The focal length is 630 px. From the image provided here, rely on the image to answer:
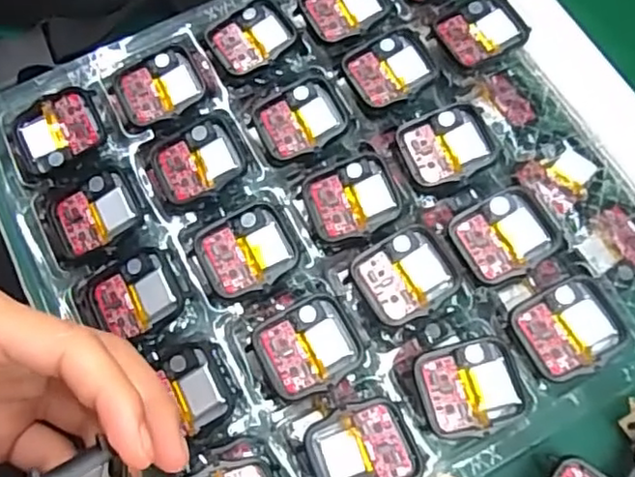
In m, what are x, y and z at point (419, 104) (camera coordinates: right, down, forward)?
(0.051, -0.069, 0.331)

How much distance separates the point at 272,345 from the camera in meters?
0.28

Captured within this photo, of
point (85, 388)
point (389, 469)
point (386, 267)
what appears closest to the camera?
point (85, 388)

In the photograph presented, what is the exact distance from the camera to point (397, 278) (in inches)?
11.70

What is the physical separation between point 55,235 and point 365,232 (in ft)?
0.49

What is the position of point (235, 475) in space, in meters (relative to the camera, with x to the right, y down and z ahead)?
(-0.035, 0.098, 0.264)

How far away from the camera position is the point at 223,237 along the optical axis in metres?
0.29

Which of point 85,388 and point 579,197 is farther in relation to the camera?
point 579,197

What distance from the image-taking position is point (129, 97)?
12.35 inches

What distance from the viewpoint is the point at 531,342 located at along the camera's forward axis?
295mm

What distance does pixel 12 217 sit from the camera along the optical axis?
312 millimetres

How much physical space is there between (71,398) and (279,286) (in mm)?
102

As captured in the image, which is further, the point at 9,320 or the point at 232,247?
the point at 232,247

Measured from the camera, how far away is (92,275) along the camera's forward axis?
0.29 metres

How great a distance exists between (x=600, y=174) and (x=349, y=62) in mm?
139

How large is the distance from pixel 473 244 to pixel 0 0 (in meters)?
0.29

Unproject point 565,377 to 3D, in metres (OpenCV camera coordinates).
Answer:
(0.107, 0.060, 0.290)

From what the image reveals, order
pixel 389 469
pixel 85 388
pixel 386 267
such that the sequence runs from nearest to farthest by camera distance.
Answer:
pixel 85 388, pixel 389 469, pixel 386 267

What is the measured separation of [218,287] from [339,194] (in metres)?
0.07

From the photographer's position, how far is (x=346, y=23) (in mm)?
342

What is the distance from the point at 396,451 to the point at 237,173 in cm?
14.4

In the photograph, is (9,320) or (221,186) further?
(221,186)

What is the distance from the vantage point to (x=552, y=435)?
305 mm
